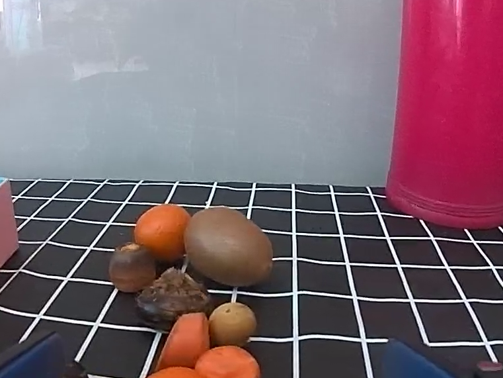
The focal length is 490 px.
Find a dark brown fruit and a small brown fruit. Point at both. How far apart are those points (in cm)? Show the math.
Dark brown fruit: at (172, 296), depth ≈ 27.2 cm
Small brown fruit: at (231, 323), depth ≈ 25.0 cm
Difference across the image ≈ 3.4 cm
Depth difference = 27.2 − 25.0 = 2.2 cm
Distance = √(difference across the image² + depth difference²) = √(3.4² + 2.2²) = 4.0 cm
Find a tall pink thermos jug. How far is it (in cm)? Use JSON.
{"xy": [470, 60], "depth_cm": 36.3}
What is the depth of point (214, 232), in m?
0.312
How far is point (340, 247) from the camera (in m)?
0.375
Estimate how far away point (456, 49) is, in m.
0.366
